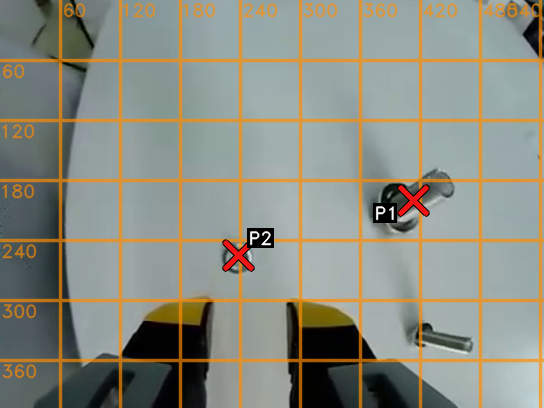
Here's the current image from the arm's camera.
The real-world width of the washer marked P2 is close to nineteen millimetres.
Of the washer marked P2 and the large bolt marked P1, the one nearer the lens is the large bolt.
